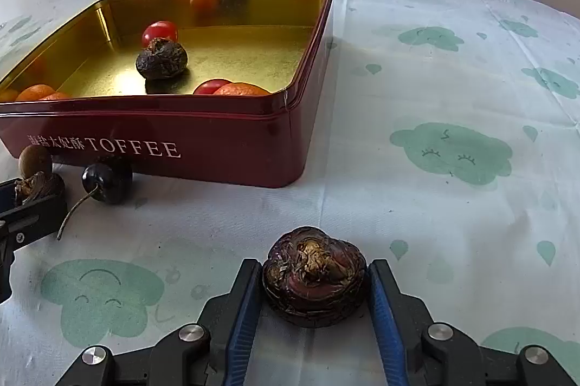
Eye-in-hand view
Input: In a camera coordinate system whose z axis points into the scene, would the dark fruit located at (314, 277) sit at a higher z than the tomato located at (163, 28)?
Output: No
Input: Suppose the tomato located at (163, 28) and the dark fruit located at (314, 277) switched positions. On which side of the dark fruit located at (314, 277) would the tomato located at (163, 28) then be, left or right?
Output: Right
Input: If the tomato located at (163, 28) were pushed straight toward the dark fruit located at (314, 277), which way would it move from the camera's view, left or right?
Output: Right
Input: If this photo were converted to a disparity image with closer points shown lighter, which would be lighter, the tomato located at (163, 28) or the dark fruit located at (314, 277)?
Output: The dark fruit
